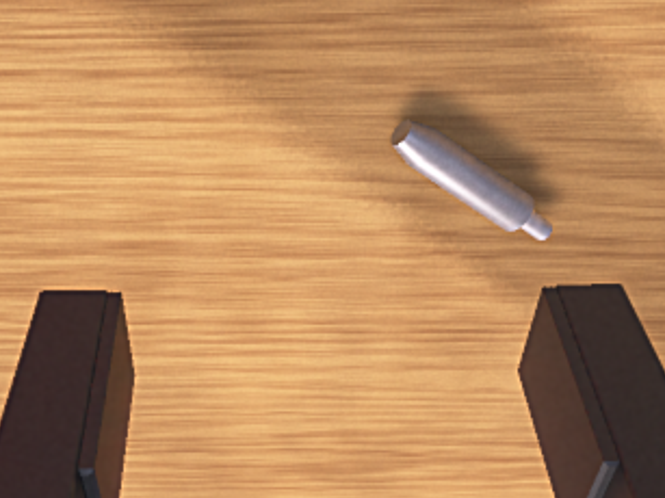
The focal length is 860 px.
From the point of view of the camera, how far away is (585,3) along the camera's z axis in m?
0.19

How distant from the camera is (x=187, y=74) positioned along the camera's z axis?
19.3 cm

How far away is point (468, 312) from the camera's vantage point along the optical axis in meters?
0.25

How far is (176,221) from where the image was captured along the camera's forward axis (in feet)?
0.73

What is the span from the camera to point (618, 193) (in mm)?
225

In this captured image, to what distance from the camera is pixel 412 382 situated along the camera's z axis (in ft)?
0.90

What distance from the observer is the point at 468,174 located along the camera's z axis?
0.20m
